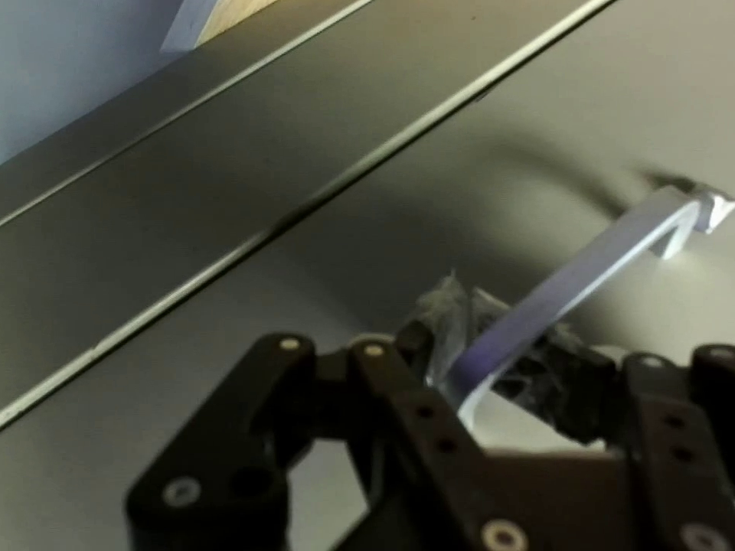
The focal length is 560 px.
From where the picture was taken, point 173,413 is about 7 inches away.
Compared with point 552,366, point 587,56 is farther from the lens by 5 inches.
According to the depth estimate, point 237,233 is 8 inches from the camera.
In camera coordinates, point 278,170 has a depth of 9 inches.
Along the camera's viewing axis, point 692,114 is 9 inches out.
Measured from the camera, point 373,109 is 10 inches away.
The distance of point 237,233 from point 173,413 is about 3 inches.
